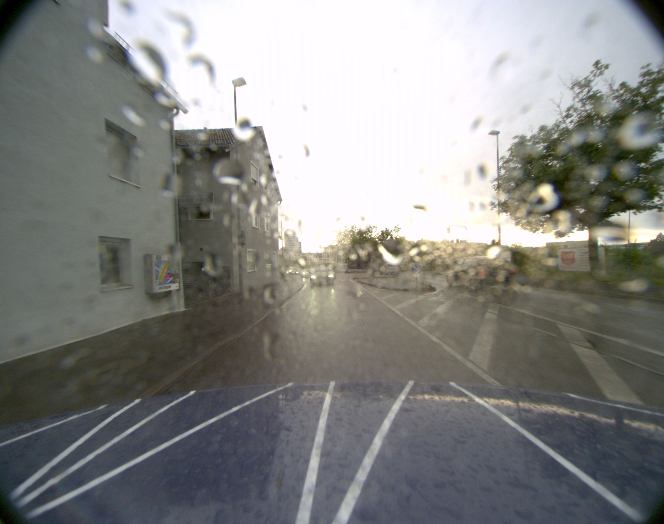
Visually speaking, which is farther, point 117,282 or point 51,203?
point 117,282

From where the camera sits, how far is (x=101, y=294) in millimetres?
5252

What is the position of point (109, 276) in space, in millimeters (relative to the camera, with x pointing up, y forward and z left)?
(-288, 5526, 5317)

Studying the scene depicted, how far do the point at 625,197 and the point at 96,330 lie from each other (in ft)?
53.0

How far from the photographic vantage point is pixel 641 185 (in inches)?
372

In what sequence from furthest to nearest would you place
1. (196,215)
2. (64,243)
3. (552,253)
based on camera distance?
(552,253) > (196,215) > (64,243)

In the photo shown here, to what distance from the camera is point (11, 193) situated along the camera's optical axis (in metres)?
3.66

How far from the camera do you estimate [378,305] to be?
890 centimetres

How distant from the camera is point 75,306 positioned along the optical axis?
4530 millimetres

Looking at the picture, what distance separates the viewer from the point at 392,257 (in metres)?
58.4

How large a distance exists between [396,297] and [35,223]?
414 inches

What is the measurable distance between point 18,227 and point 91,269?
1.29 m

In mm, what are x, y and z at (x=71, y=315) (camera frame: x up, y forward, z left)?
(-964, 4464, 5015)

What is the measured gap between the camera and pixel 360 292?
1308 cm

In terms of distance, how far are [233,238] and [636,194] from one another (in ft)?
52.8

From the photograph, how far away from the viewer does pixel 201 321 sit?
6730 millimetres

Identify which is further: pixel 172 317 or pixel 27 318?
pixel 172 317

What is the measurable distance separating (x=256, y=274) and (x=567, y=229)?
16.8m

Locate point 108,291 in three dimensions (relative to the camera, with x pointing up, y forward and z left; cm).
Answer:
(-63, 547, 527)

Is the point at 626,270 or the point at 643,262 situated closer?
the point at 626,270

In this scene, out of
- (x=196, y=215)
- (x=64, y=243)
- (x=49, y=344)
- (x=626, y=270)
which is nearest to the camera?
(x=49, y=344)

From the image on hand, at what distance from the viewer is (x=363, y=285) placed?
1687 cm

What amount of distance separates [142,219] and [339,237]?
72.2 m
